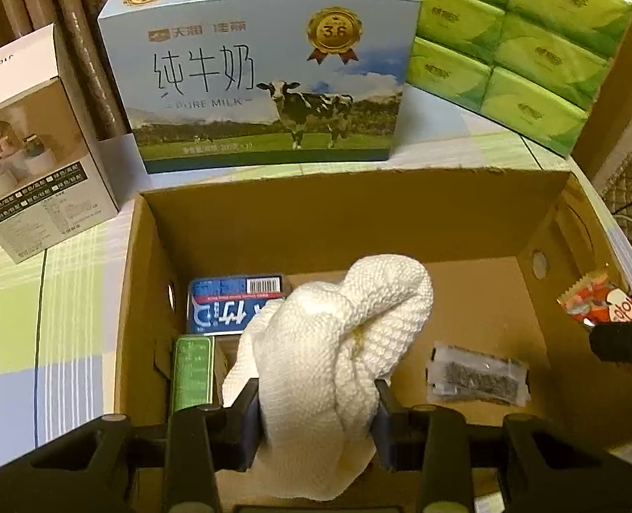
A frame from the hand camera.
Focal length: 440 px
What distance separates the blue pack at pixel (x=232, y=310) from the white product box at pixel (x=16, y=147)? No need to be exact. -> 233 millimetres
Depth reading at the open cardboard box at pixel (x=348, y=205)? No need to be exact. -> 313 millimetres
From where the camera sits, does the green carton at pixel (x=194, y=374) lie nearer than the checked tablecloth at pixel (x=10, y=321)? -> Yep
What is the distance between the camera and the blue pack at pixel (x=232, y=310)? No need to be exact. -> 334 millimetres
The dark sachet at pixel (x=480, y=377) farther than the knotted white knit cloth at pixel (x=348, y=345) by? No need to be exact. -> 189 millimetres
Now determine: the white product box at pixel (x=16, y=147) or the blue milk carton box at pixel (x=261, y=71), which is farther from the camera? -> The blue milk carton box
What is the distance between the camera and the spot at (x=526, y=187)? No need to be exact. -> 312 millimetres
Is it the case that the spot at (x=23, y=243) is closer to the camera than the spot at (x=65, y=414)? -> Nope
